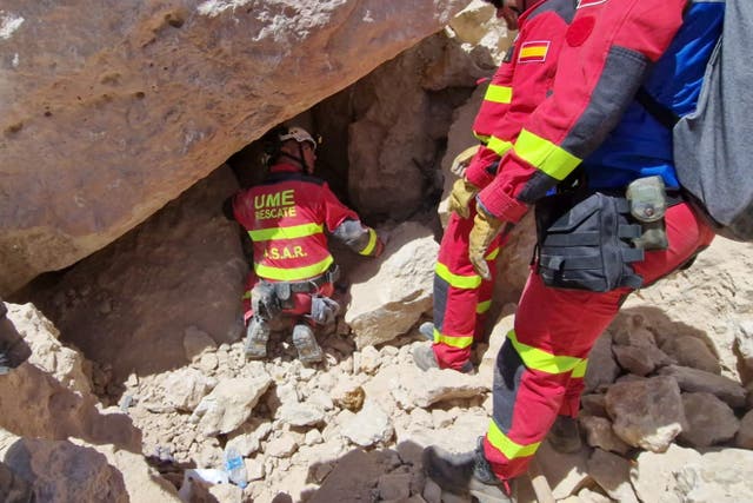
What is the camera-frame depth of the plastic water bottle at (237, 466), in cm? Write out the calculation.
Edges: (231, 448), (239, 487)
Real size across the line of sight ≈ 21.1 cm
Size in pixels = √((239 - 231)² + (487 - 448)²) = 40 px
Focal length ≈ 500 px
Depth = focal length · real size / size in pixels = 500 · 21.1 / 40 = 263.8 cm
